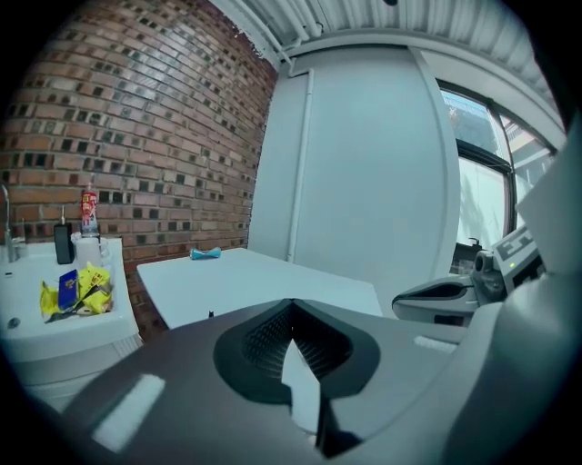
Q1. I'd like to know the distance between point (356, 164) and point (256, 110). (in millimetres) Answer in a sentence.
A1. The distance of point (356, 164) from point (256, 110) is about 909 mm.

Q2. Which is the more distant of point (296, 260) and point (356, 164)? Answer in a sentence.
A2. Comparing point (296, 260) with point (356, 164), the object at greater depth is point (296, 260).

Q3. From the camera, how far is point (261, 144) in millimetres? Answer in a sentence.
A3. The distance between the camera and point (261, 144) comes out to 1039 mm.

